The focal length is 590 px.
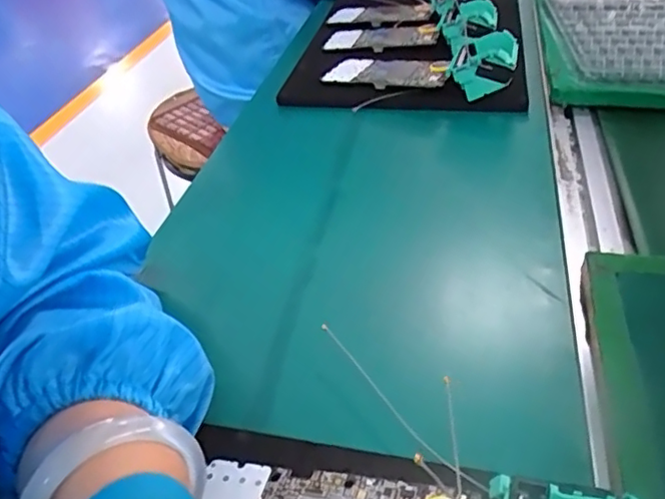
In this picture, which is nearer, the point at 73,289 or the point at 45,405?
the point at 45,405

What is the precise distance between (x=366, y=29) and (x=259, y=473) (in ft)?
1.930

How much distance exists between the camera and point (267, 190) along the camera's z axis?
2.184ft

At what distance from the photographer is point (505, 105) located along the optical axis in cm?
58.4

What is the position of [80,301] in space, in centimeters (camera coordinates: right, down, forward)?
(-12.0, 2.5, 28.9)

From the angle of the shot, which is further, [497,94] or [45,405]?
[497,94]

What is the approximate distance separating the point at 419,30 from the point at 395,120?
20.2cm

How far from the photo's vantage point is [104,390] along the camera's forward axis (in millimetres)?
251

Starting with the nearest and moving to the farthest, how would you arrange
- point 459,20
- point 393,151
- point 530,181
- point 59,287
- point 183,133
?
point 59,287 < point 530,181 < point 393,151 < point 459,20 < point 183,133

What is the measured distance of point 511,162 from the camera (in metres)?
0.508

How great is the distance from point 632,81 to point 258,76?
1.809 ft

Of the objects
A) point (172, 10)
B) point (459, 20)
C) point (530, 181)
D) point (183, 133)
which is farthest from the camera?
point (183, 133)

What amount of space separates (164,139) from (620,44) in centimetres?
78.7

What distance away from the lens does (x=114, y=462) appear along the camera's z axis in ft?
0.734

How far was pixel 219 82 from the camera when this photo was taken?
96.8 centimetres

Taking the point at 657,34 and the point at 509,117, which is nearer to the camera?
the point at 509,117

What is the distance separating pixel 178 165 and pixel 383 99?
0.620m

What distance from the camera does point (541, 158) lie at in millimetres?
495

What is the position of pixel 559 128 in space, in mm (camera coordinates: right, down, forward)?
(218, -116, 549)

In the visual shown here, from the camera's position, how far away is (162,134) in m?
1.099

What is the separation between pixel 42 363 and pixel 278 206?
1.420 feet

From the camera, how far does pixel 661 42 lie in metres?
0.641

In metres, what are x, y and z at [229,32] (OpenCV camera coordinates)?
(-0.156, -0.332, 0.913)
